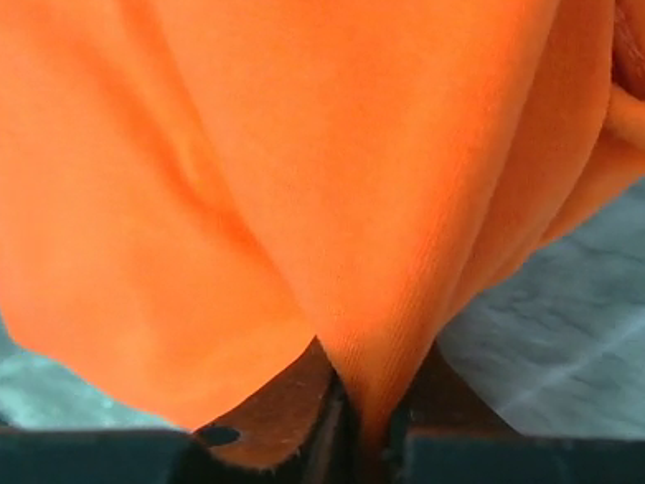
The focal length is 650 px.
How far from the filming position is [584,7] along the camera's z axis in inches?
3.48

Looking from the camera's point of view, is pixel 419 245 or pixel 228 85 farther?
pixel 228 85

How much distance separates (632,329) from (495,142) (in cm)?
8.5

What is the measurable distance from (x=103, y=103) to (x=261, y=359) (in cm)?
7.6

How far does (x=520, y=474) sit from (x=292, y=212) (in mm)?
78

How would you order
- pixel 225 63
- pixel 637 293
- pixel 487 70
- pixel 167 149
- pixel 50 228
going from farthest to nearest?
1. pixel 50 228
2. pixel 167 149
3. pixel 637 293
4. pixel 225 63
5. pixel 487 70

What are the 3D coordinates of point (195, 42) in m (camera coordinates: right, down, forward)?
(-0.023, -0.037, 0.122)

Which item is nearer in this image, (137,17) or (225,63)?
(225,63)

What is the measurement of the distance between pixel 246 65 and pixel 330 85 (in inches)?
0.70

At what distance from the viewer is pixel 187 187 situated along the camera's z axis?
166 millimetres

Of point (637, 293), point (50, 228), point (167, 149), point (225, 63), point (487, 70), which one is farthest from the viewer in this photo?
point (50, 228)

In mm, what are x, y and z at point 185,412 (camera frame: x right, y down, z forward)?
(-41, 52, 206)

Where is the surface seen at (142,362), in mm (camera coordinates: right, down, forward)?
(-55, 37, 208)

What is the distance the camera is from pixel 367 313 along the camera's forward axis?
0.095 metres

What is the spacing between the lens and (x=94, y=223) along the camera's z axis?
0.632 ft

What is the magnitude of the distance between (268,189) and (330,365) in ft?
0.102

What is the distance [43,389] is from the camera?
0.385m

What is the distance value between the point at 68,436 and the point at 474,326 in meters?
0.152

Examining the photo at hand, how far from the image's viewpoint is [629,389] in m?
0.157

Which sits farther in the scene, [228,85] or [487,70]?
[228,85]

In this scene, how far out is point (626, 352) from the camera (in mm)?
153

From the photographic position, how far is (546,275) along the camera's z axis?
0.155 meters

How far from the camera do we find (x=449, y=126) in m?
0.092
